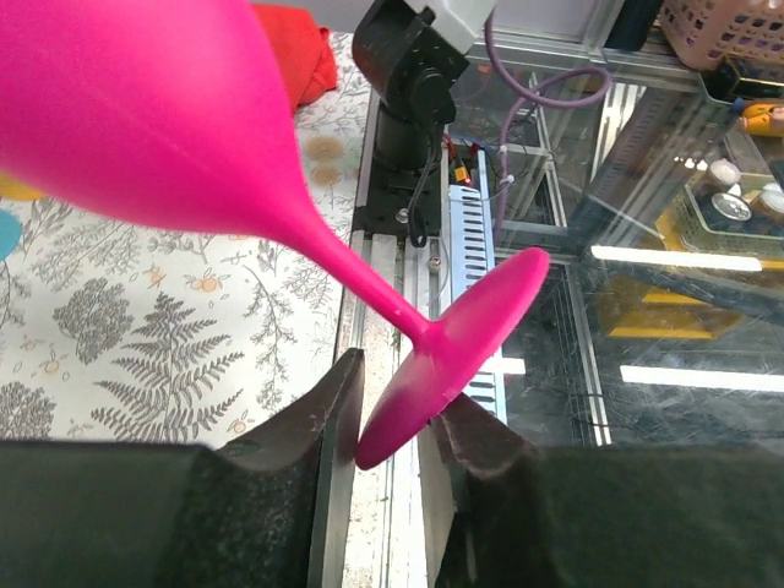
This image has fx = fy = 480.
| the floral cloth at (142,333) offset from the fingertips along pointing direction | 12.9cm |
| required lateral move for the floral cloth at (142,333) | left |
